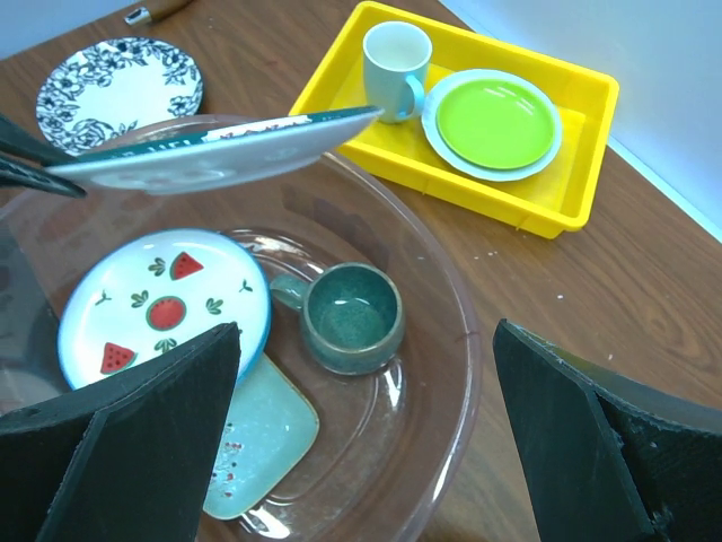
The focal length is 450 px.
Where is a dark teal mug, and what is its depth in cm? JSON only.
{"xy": [350, 309], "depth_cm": 49.5}
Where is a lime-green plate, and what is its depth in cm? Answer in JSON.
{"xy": [498, 123], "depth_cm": 57.0}
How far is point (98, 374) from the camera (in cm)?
41.7
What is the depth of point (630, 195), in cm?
58.2
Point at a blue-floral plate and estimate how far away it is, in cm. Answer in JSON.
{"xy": [119, 85], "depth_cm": 61.2}
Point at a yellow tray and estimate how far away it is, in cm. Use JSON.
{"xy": [402, 163], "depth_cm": 51.3}
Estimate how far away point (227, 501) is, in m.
0.410
